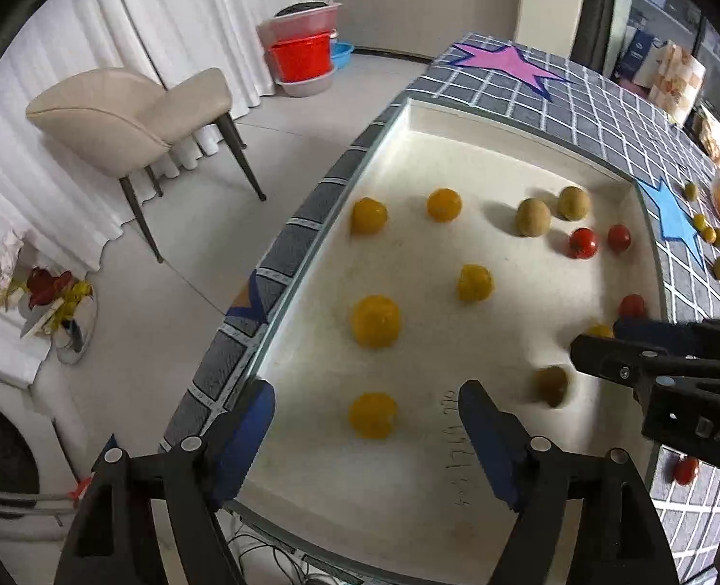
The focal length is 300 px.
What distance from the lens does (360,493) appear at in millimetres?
117

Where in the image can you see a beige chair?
(133, 107)

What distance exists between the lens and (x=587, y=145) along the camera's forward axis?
0.220 meters

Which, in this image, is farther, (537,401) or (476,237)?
(476,237)

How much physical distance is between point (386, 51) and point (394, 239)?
6.894 ft

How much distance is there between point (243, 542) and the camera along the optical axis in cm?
51.6

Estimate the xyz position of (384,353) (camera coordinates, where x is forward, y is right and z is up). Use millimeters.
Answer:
(146, 12, -31)

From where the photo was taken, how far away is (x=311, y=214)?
0.199 m

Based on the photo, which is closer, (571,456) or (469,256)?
(571,456)

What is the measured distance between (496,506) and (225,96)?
944 millimetres

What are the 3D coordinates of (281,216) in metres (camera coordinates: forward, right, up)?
(0.930, -0.259, 0.253)

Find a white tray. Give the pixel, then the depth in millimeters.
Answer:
(459,121), 203 millimeters

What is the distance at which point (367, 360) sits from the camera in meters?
0.146

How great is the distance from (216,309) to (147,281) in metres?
0.378

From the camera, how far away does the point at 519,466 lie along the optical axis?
0.060 metres

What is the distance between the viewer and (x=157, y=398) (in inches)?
27.73

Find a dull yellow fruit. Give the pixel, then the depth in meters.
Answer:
[551,384], 0.127 meters

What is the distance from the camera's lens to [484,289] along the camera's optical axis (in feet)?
0.467

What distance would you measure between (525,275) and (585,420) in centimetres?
9.4

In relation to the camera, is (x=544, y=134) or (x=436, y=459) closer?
(x=436, y=459)
